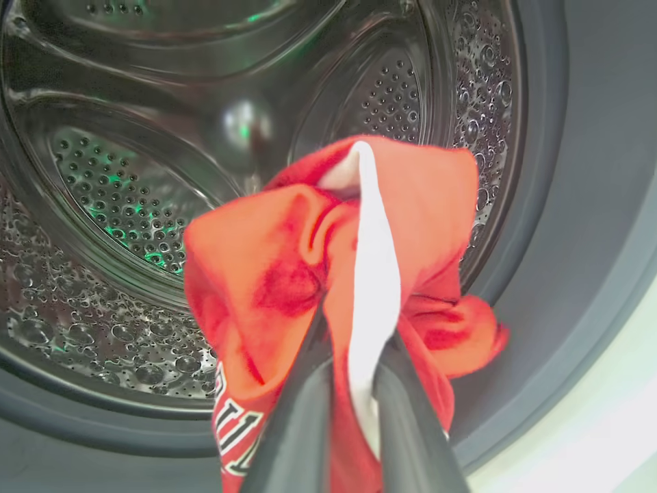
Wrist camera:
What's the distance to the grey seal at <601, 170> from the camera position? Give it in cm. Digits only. 10.8
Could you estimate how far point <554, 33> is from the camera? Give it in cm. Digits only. 10.5
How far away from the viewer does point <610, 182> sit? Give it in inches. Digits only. 4.2
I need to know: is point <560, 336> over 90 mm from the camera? Yes.
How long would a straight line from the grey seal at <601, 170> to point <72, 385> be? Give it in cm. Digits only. 25.8
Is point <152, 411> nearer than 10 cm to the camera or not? No.
